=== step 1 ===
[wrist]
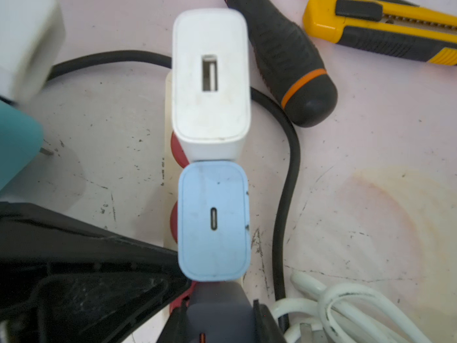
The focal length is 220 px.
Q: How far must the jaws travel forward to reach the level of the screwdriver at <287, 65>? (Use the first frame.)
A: Roughly 3.9in
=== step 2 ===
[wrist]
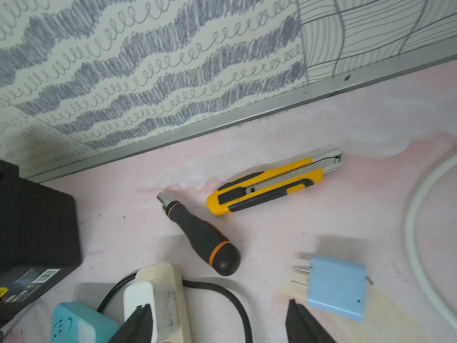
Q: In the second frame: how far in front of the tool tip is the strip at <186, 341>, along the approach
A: Roughly 3.2in
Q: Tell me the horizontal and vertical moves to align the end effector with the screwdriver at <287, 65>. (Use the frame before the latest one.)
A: Right: 1.7in / up: 3.7in
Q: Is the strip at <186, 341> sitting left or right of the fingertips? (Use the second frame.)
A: Left
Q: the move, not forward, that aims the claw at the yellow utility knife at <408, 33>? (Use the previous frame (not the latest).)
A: Right: 5.3in / up: 4.4in
